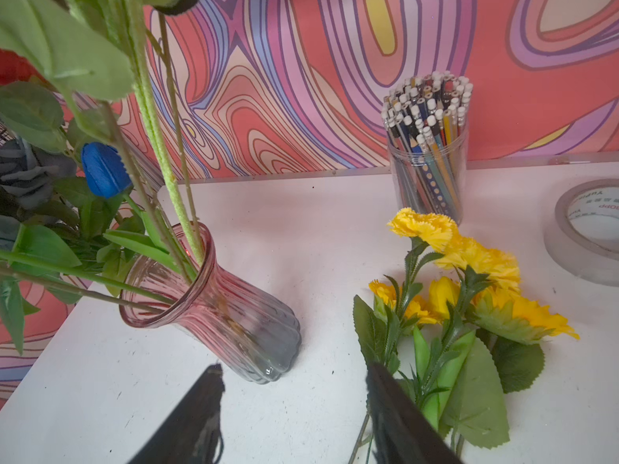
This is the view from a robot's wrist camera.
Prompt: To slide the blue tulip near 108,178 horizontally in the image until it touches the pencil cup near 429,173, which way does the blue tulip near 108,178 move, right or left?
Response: right

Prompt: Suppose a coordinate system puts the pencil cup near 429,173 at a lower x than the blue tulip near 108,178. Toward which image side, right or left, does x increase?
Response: left

